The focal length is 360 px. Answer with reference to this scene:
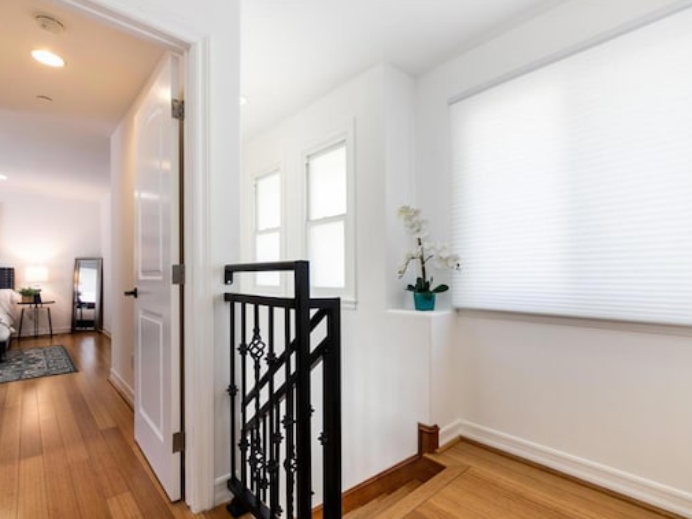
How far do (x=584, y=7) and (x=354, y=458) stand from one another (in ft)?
9.81

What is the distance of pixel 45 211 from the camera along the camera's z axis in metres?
6.32

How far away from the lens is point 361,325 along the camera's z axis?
2594 millimetres

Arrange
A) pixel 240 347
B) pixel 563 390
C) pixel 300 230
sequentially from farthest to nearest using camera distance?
pixel 300 230 → pixel 563 390 → pixel 240 347

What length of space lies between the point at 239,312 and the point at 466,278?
54.8 inches

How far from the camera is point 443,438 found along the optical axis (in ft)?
6.98

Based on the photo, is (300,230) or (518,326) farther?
(300,230)

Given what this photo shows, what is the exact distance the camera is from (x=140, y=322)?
219cm

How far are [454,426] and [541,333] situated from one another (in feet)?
2.62

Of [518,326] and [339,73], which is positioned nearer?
[518,326]

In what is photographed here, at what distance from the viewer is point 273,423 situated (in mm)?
1406

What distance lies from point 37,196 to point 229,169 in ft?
21.3

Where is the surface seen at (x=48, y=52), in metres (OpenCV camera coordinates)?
(-1.73, -1.21, 2.21)

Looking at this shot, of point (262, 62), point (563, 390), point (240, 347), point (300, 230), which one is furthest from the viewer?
point (300, 230)

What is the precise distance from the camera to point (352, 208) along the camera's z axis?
2670 mm

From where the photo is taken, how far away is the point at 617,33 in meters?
1.71

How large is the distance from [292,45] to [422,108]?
0.96 metres

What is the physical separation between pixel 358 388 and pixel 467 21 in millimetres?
2423

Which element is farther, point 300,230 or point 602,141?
point 300,230

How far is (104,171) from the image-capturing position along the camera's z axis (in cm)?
479

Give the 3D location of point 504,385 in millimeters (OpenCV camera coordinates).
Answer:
(932, 738, 2073)

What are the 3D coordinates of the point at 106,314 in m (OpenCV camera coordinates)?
(-4.05, 0.94, 6.30)

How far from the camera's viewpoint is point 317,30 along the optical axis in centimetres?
216
